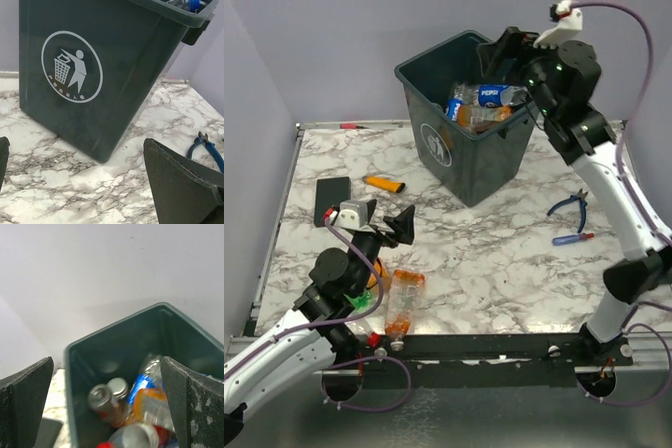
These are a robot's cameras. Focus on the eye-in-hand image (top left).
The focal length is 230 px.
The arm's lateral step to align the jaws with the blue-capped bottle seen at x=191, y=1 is 0.214m to the right.
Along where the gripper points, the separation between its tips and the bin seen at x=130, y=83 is 0.182m.
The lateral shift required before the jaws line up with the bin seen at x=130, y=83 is 0.076m to the right.
